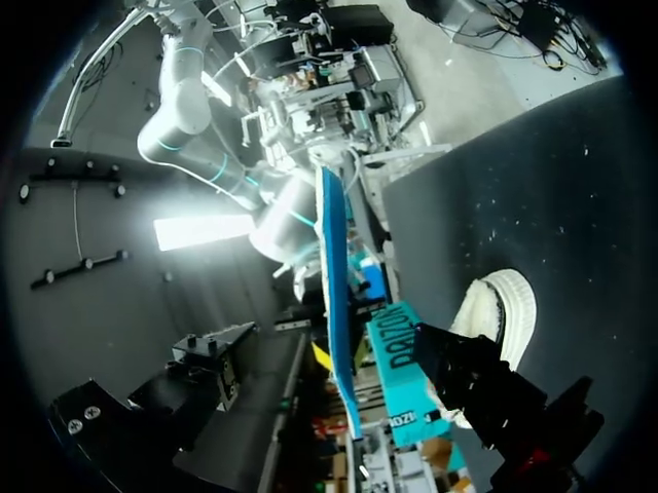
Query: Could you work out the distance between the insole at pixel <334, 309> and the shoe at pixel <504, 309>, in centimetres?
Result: 15.6
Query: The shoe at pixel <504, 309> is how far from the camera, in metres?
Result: 0.145
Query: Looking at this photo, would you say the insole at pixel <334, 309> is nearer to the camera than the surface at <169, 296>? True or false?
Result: true
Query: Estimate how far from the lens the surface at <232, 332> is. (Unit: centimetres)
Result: 8.5
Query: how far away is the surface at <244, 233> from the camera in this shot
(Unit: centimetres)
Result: 328.5
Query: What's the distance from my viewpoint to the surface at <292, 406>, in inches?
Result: 122.3
